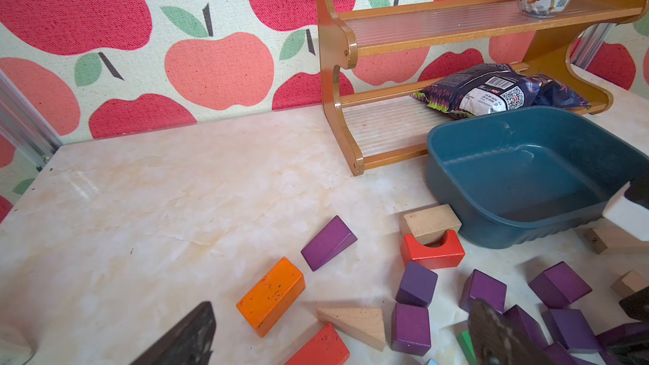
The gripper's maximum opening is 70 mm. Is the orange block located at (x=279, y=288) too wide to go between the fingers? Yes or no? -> no
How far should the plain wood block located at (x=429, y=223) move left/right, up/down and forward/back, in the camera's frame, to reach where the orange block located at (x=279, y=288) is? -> left by 158 mm / down by 48 mm / back by 47 mm
